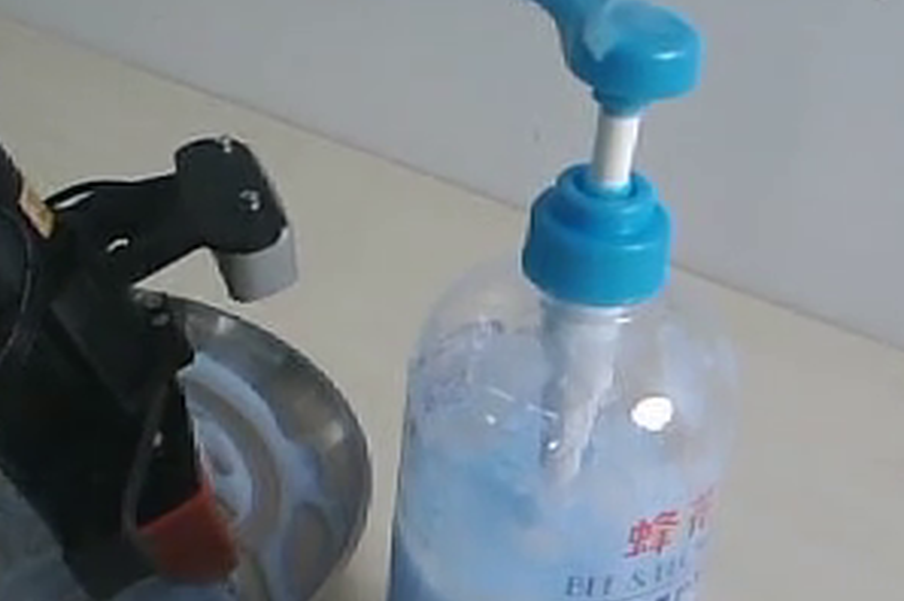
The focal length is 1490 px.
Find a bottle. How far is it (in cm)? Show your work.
Location: (568, 408)
Opposite edges: (425, 329), (734, 396)
Apparent size = sqrt((734 - 425)**2 + (396 - 329)**2) = 316 px
Real size ~ 8.3 cm
Distance from the camera = focal length * real size / apparent size = 1490 * 8.3 / 316 = 39.1 cm
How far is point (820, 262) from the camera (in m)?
0.724
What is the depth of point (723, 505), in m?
0.612
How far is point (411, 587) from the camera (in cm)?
40.8
